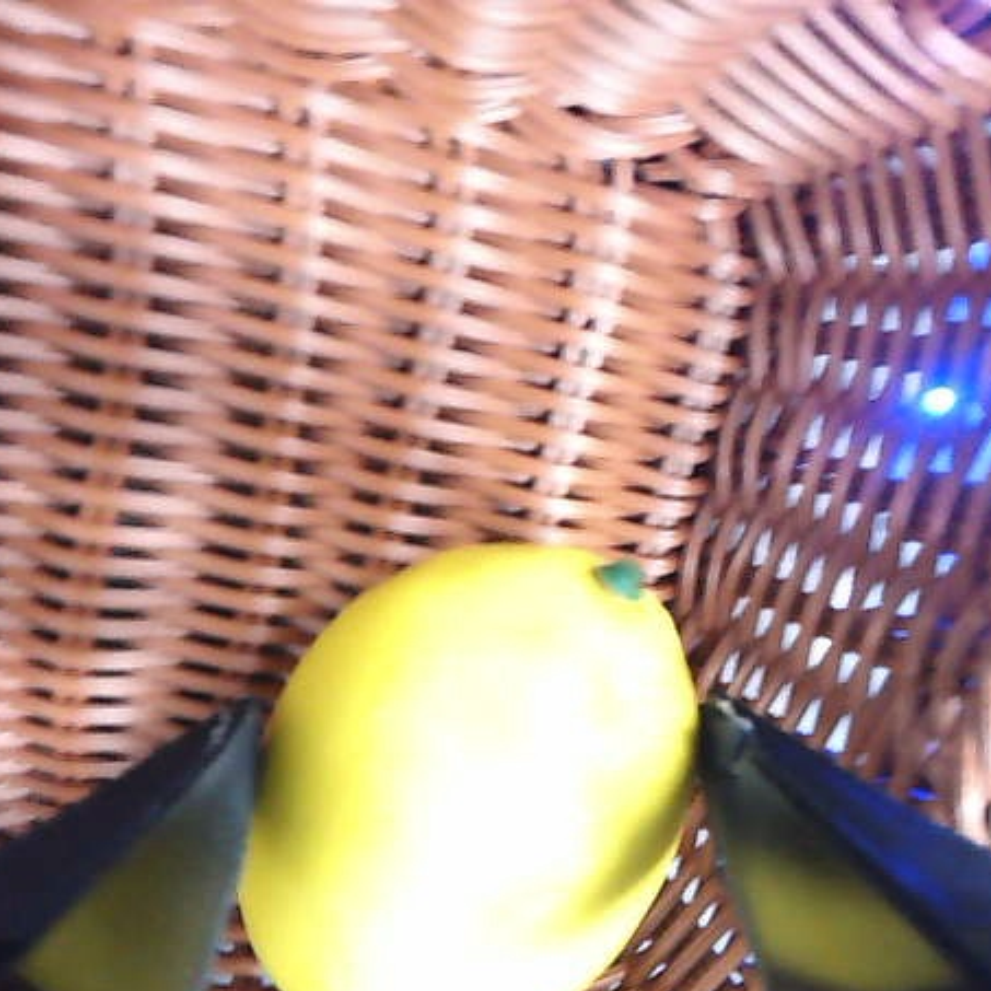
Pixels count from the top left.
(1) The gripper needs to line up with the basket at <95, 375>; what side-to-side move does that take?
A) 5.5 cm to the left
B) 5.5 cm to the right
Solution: A
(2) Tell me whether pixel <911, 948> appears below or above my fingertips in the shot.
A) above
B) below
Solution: B
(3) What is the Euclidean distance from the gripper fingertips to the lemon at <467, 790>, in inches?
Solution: 0.4 in.
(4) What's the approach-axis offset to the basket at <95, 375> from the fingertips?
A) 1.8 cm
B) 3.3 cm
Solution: B
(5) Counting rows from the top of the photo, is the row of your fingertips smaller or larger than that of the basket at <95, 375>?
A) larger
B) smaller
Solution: A
